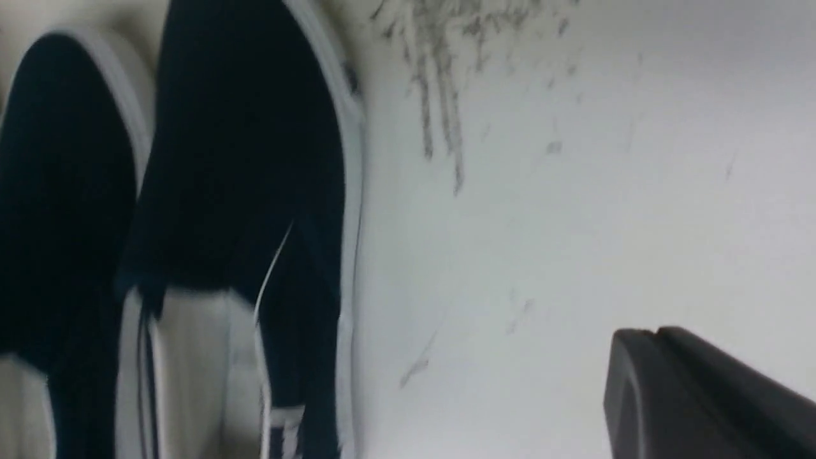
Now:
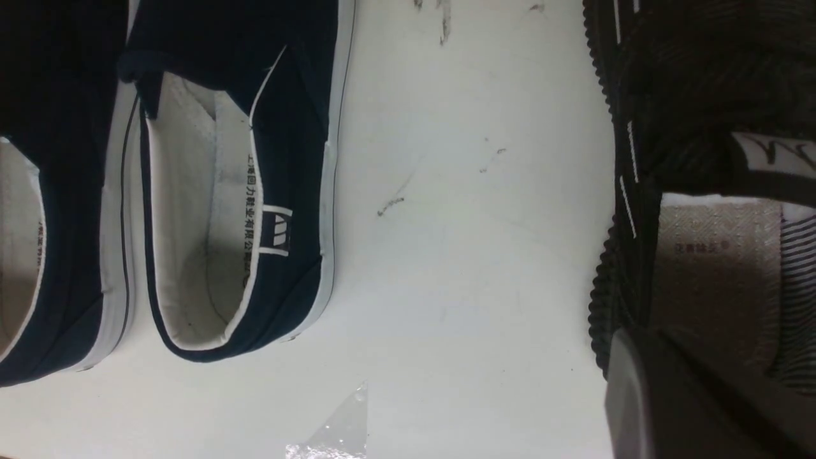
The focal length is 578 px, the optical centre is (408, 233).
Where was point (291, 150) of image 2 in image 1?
[302, 338]
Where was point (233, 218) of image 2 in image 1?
[248, 403]
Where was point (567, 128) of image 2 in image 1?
[599, 279]
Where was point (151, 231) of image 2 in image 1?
[158, 442]
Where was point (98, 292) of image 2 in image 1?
out of view
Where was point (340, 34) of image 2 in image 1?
[347, 199]
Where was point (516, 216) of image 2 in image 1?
[554, 378]
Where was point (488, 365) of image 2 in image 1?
out of view
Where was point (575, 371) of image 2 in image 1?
out of view
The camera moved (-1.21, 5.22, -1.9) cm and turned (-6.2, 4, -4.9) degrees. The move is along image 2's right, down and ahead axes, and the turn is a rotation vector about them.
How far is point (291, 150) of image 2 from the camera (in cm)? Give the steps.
Match in image 1: (302, 338)
Lens distortion: small
Without the rotation = (302, 338) rotated by (6.2, -4, 4.9) degrees = (255, 264)
Parallax in y = 264 - 150 = 114 px
Pixels from centre = 264 - 233 = 31 px
Depth = (focal length * move down - pixels from centre * move ahead) / parallax = (578 * 5.22 - 31 * (-1.9)) / 114 = (3017.16 - (-58.9)) / 114 = 3076.06 / 114 = 27.0 cm
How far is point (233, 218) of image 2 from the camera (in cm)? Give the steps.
Match in image 1: (248, 403)
Lens distortion: small
Without the rotation = (248, 403) rotated by (6.2, -4, 4.9) degrees = (197, 324)
Parallax in y = 324 - 218 = 106 px
Pixels from centre = 324 - 233 = 91 px
Depth = (focal length * move down - pixels from centre * move ahead) / parallax = (578 * 5.22 - 91 * (-1.9)) / 106 = (3017.16 - (-172.9)) / 106 = 3190.06 / 106 = 30.1 cm
